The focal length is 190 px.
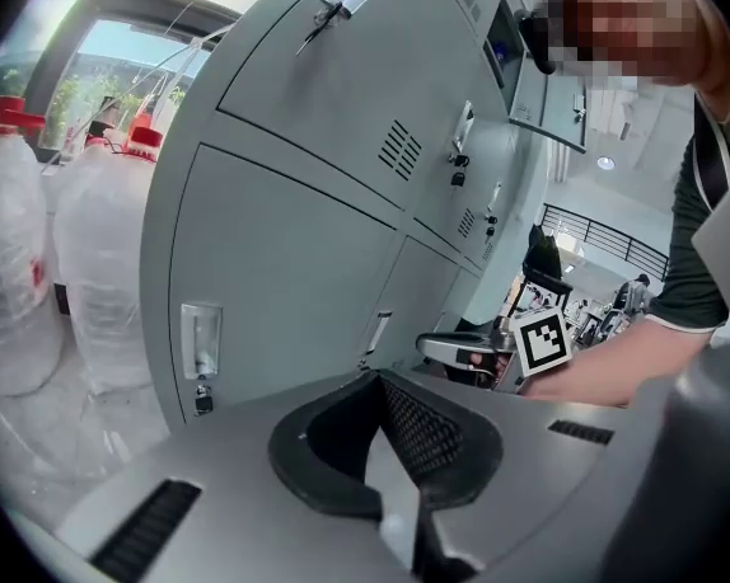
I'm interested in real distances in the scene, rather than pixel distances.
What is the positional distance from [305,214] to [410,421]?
7.96 inches

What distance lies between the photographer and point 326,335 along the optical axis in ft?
0.989

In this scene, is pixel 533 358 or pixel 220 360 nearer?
pixel 533 358

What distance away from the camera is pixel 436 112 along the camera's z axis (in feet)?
0.723

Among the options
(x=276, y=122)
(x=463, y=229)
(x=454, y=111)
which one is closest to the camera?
(x=276, y=122)

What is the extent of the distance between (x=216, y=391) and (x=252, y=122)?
32.0 centimetres

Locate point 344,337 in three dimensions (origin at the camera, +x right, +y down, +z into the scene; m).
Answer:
(-0.037, 0.080, 0.331)

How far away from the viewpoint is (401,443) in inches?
3.36

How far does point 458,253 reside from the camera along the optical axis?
47.1 cm

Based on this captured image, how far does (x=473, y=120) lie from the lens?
27.3 cm

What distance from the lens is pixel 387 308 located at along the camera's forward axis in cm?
37.1

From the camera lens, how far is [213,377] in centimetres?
20.3

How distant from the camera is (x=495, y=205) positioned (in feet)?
1.665

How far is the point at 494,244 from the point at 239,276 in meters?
0.808

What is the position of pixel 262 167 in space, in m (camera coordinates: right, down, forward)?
(-0.095, -0.113, 0.145)

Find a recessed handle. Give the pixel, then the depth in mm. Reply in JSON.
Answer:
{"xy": [200, 338], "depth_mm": 175}

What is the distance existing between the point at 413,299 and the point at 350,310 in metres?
0.176

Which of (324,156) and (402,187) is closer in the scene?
(324,156)
